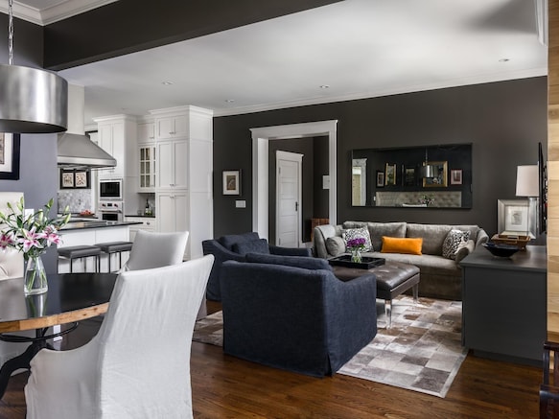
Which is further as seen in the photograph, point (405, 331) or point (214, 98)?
point (214, 98)

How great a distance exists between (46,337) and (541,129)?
536cm

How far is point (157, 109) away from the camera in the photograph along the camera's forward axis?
7485mm

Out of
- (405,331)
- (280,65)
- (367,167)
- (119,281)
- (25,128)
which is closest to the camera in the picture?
(119,281)

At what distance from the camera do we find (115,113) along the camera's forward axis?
26.1 feet

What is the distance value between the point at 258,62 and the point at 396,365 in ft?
11.1

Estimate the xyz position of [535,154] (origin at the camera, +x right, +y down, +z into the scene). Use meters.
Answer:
(3.02, -0.64, 5.20)

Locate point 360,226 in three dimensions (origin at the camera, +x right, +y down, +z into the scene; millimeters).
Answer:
(1120, 239, 6153)

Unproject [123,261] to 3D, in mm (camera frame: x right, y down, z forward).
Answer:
(-1954, 647, 5570)

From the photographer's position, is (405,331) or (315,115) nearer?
(405,331)

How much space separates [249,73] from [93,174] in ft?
15.7

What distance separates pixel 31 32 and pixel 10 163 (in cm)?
113

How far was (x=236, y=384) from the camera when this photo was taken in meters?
2.88

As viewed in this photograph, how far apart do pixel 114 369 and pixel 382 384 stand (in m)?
1.81

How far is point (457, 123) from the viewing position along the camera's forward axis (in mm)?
5665

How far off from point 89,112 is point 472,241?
649cm

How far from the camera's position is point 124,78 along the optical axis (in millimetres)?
5476

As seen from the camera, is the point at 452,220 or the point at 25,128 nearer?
the point at 25,128

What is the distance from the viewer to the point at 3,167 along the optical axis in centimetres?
342

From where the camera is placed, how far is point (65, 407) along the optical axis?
1744 millimetres

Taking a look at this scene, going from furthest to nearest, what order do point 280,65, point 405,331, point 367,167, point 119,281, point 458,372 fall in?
point 367,167 > point 280,65 > point 405,331 > point 458,372 > point 119,281

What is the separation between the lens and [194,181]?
7.41 m

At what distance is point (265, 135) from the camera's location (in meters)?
7.24
